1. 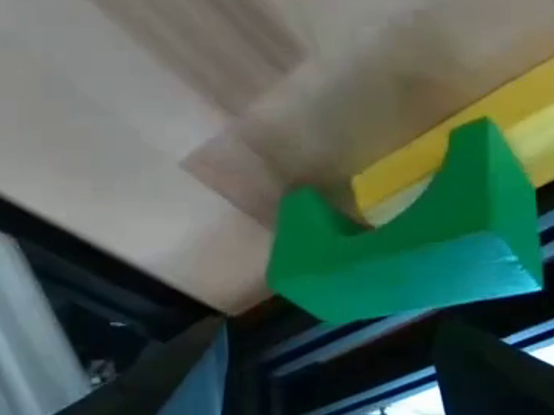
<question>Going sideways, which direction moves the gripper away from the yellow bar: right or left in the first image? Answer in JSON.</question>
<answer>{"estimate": "left"}</answer>
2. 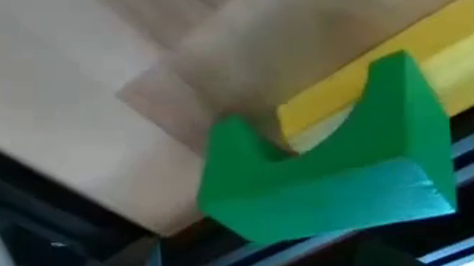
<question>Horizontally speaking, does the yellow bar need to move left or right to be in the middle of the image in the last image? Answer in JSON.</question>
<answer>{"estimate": "left"}</answer>
